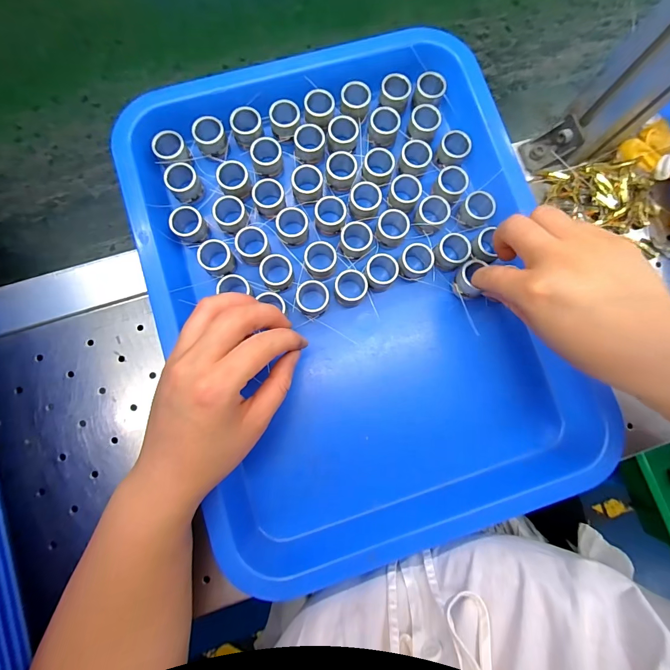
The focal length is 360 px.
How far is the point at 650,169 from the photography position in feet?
1.011

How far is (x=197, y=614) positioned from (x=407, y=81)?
0.445 meters

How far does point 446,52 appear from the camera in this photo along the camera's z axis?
288mm

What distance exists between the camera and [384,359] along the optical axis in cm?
28.7

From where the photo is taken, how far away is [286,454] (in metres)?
0.268

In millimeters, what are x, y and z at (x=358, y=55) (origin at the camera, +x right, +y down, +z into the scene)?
(19, -230, 294)

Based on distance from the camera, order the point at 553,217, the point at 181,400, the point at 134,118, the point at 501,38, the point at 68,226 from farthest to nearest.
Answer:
the point at 501,38
the point at 68,226
the point at 134,118
the point at 553,217
the point at 181,400

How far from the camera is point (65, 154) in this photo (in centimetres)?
30.6

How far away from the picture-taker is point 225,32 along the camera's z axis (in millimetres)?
330

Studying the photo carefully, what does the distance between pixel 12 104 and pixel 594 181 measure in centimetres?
50.4

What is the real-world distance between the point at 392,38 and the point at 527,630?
1.376 ft

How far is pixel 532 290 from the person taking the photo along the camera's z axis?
0.210 m

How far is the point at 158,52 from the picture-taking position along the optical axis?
0.325 metres

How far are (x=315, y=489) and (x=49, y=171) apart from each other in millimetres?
344

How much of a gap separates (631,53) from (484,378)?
9.62 inches

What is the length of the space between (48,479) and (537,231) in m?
0.382

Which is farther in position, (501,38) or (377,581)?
(501,38)

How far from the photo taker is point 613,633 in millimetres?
188

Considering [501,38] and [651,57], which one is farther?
[501,38]

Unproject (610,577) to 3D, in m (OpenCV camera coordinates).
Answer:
(0.172, 0.152, 0.223)

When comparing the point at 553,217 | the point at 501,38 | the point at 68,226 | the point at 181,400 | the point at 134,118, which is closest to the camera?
the point at 181,400

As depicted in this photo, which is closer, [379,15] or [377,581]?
[377,581]

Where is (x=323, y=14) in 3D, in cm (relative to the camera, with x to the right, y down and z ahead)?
(-1.1, -30.6, 34.0)
